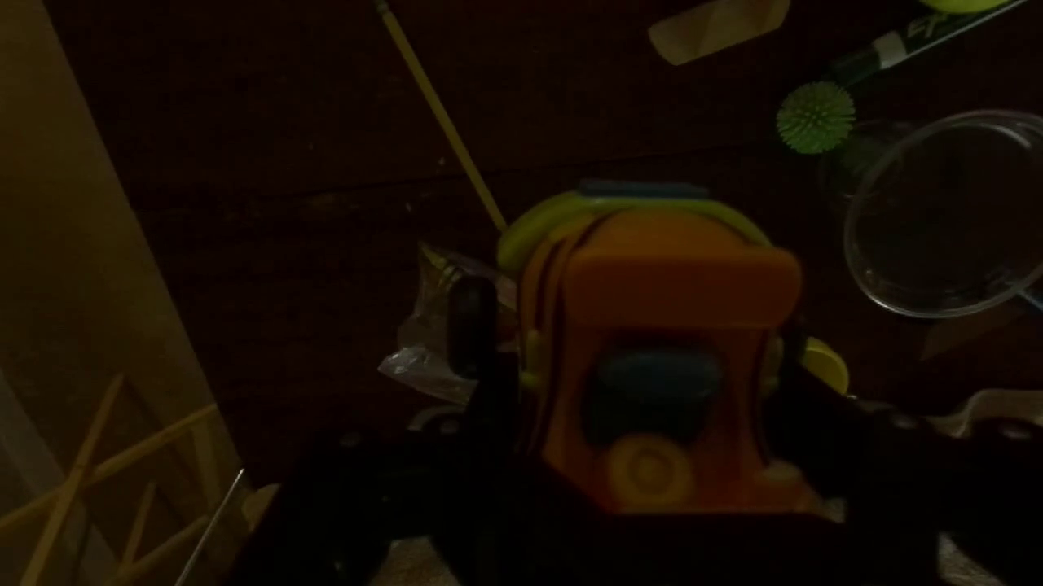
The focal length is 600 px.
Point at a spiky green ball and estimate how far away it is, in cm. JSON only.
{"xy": [816, 118], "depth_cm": 32.7}
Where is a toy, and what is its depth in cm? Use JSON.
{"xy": [659, 286], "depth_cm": 11.8}
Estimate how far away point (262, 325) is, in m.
0.461
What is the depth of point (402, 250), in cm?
41.9
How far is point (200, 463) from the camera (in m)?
1.553
